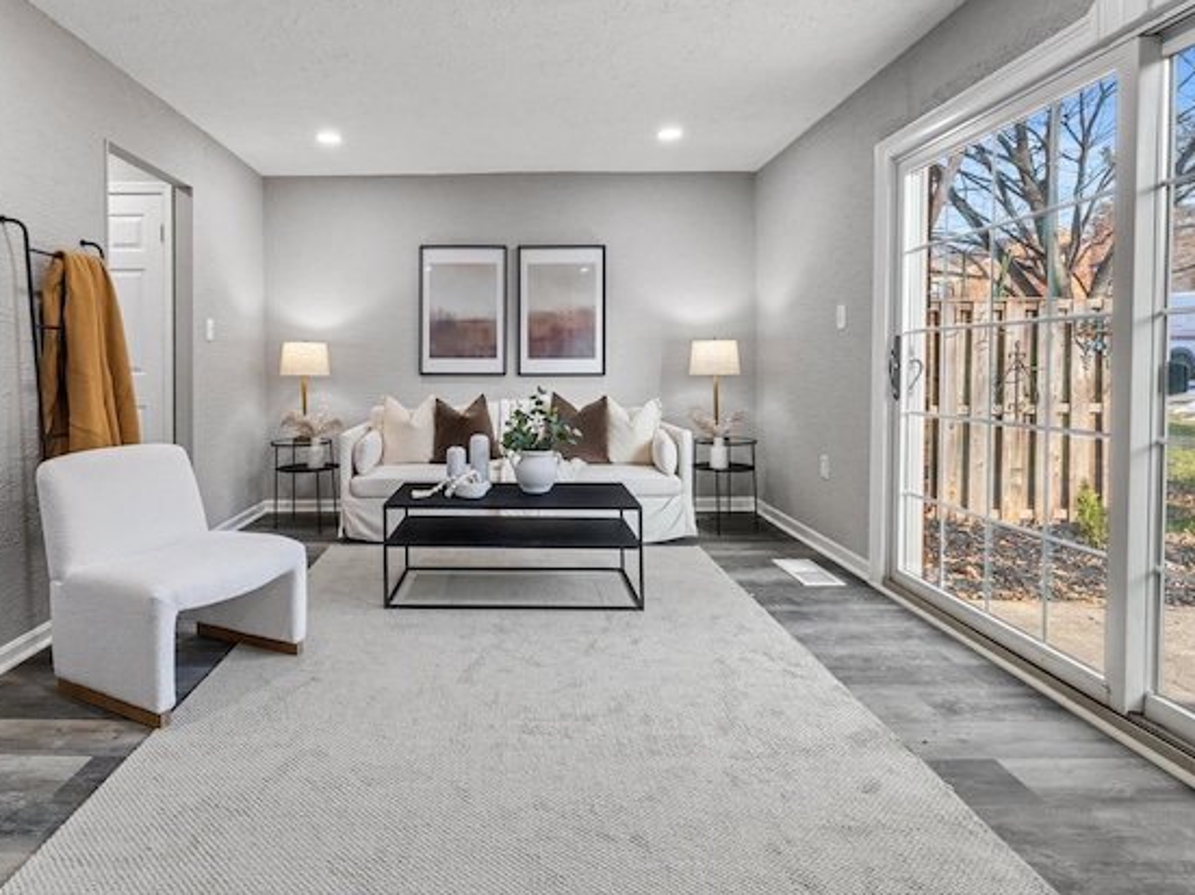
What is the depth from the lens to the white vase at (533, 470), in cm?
342.8
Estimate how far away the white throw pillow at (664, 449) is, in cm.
427.0
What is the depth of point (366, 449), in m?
4.305
